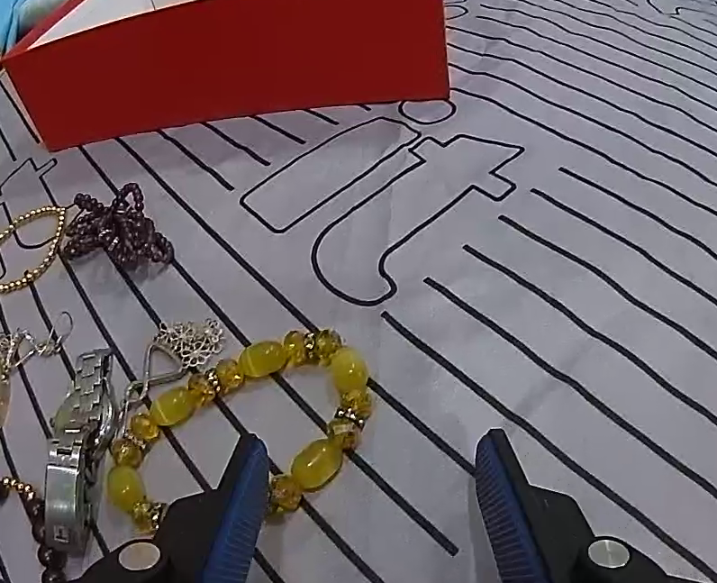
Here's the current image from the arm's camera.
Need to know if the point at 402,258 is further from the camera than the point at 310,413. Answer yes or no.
Yes
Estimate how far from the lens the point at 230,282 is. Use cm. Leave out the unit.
19.4
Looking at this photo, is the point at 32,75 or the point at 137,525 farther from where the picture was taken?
point at 32,75
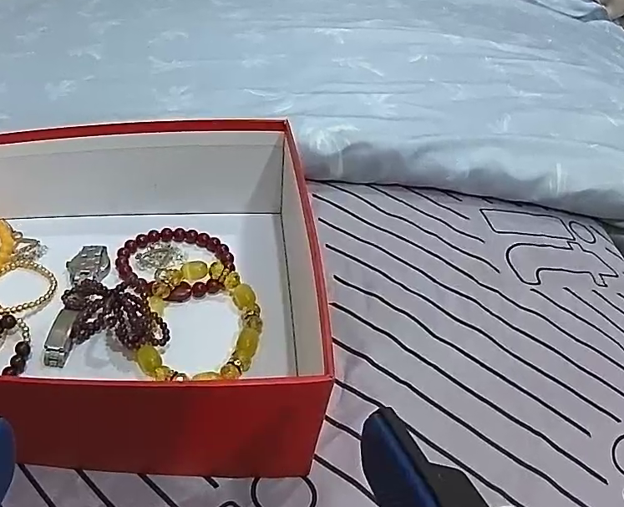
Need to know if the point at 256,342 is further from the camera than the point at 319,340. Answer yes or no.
Yes
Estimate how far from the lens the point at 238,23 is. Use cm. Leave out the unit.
54.9
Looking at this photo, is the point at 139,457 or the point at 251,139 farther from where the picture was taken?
point at 251,139
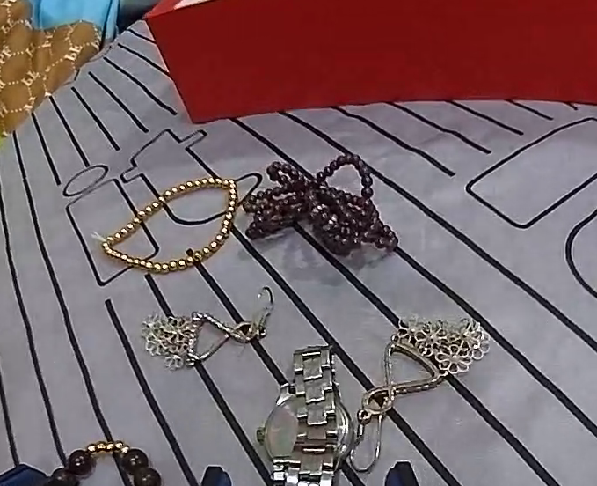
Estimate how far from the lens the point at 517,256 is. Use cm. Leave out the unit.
16.3
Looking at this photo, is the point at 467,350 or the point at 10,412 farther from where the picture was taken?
point at 10,412
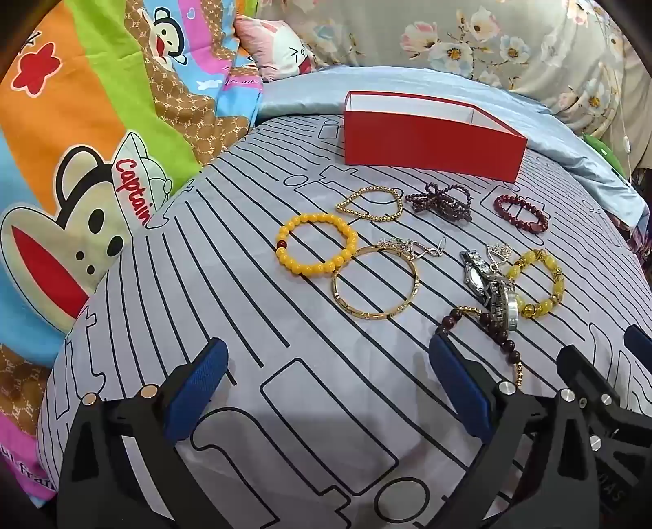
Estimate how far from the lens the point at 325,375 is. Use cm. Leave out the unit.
12.1
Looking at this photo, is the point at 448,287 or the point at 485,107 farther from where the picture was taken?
point at 485,107
